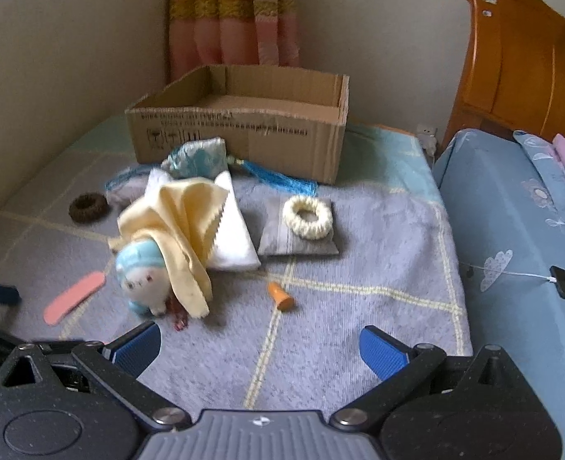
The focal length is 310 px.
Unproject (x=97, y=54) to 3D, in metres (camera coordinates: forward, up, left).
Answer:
(0.454, 0.355, 0.350)

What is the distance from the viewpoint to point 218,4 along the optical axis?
0.621 metres

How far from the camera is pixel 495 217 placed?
2.090ft

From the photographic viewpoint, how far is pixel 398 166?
0.392 meters

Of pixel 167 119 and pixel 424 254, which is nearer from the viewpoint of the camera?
pixel 424 254

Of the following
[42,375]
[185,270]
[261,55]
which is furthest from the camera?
[261,55]

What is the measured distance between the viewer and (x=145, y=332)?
0.108 metres

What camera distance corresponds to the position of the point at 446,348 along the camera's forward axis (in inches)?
7.88

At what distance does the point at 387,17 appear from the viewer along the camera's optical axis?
0.881 metres

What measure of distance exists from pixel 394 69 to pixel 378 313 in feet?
3.593

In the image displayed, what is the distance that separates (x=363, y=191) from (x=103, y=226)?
0.930ft

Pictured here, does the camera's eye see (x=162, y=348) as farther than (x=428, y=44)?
No

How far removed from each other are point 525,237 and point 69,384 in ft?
2.412

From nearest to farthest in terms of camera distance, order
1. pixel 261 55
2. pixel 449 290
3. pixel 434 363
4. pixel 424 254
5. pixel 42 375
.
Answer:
pixel 42 375, pixel 434 363, pixel 449 290, pixel 424 254, pixel 261 55

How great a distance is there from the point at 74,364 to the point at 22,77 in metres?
0.482

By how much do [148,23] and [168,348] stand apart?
29.65 inches

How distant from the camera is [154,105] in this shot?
0.368 m

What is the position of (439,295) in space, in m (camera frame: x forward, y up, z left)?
(0.239, -0.053, -0.136)

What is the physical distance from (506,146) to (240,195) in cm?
100.8

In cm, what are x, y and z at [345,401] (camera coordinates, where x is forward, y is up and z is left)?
(16.9, -10.5, -4.1)

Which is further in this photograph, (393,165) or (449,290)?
(393,165)

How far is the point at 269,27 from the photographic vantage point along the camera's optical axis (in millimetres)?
691

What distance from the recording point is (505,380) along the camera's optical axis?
65 mm
